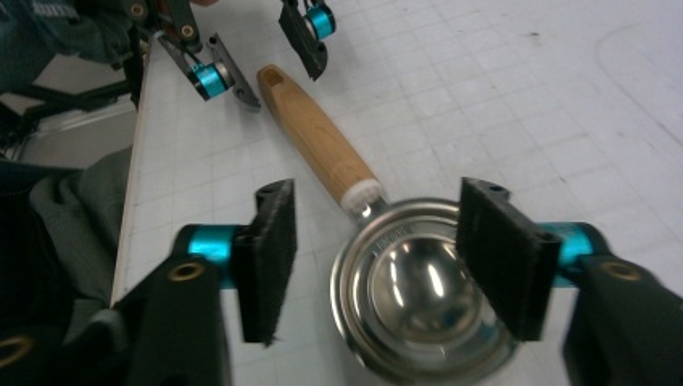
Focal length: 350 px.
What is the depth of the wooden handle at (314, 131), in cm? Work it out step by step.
Real size: about 2.1 cm
Opposite edges: (296, 146), (329, 120)
Size in pixels = sqrt((329 - 296)^2 + (146 - 120)^2) = 42 px
Distance from the camera = focal length * real size / size in pixels = 350 * 2.1 / 42 = 17.5 cm
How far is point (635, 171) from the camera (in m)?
0.155
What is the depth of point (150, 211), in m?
0.193
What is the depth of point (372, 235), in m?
0.147
